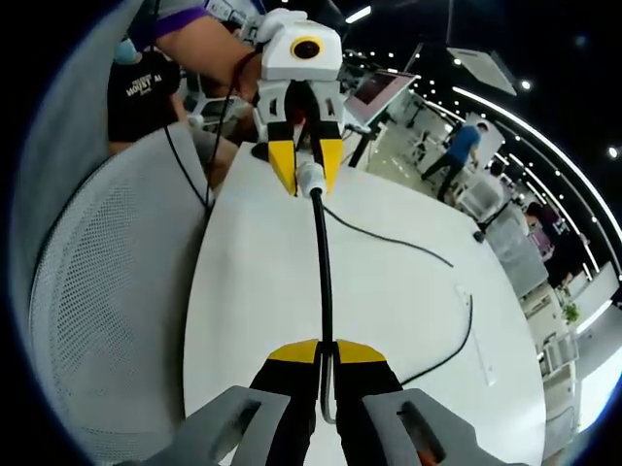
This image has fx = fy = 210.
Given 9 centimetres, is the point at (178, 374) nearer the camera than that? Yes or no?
No
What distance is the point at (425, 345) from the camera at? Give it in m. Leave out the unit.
0.306
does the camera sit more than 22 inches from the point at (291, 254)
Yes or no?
No
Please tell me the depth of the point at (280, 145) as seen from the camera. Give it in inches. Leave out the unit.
6.1
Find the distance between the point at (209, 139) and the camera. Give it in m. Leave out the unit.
0.861
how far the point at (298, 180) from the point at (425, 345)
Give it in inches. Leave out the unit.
13.7
